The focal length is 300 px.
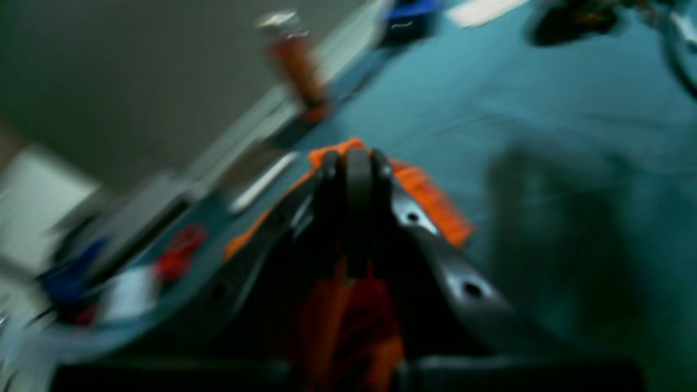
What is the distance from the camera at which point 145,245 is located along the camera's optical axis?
514mm

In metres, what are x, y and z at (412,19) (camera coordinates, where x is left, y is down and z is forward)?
(-0.115, -0.356, 0.585)

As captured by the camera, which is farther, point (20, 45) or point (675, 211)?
point (20, 45)

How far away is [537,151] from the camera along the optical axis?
0.353 meters

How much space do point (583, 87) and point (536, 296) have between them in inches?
11.32

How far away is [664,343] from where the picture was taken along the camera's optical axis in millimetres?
231

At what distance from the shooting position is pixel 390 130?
0.460 meters

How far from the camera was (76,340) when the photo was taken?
1.156 ft

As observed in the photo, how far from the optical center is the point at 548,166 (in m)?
0.340

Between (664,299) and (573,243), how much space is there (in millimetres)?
77

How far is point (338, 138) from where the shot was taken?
1.615 ft

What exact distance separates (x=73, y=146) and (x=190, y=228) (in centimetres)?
22.4

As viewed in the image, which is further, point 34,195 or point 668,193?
point 34,195

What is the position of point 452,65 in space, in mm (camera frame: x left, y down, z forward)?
(-162, -222, 490)

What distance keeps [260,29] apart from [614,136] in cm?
58.1

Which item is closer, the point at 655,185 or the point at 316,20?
the point at 655,185

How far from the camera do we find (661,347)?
230 millimetres

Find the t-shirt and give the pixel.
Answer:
[429,201]
